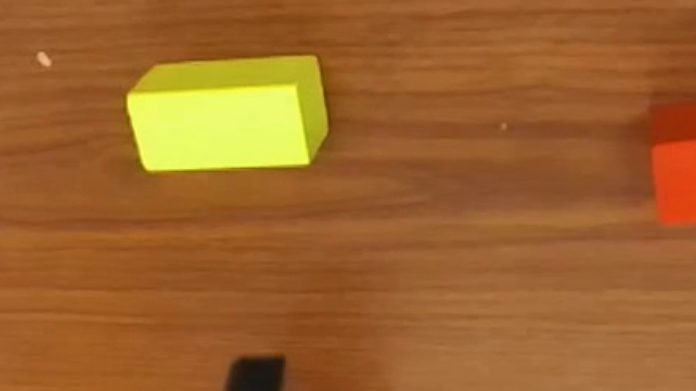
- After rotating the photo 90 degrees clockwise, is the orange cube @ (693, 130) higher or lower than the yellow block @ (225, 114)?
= lower
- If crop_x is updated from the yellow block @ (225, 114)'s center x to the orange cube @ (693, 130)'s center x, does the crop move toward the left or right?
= right
